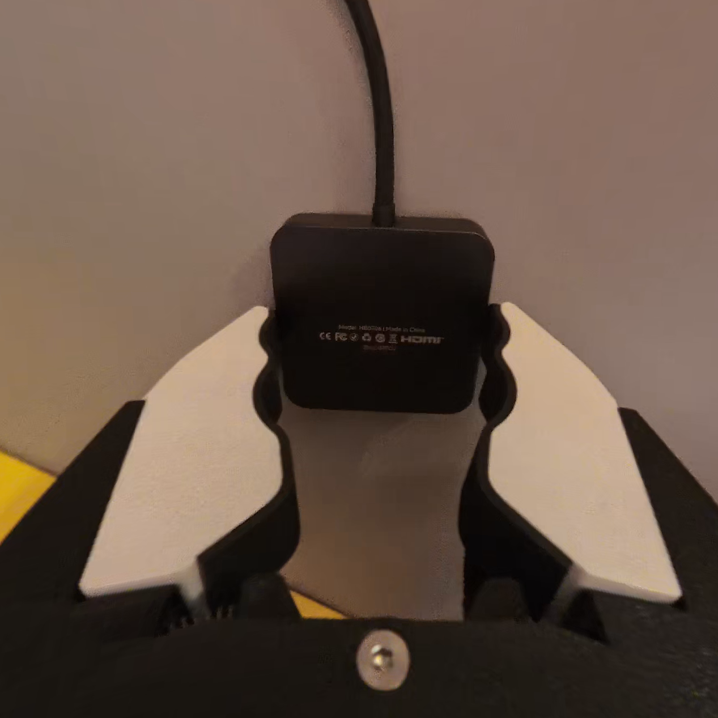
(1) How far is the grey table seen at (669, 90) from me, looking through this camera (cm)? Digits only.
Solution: 11.1
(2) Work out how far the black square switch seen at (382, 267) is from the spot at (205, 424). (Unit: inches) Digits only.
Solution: 2.5
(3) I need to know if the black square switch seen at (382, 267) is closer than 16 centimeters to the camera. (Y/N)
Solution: Y
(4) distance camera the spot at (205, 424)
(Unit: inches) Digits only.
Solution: 3.4
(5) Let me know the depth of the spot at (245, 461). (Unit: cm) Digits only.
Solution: 8.0
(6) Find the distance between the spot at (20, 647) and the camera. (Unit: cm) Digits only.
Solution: 5.8
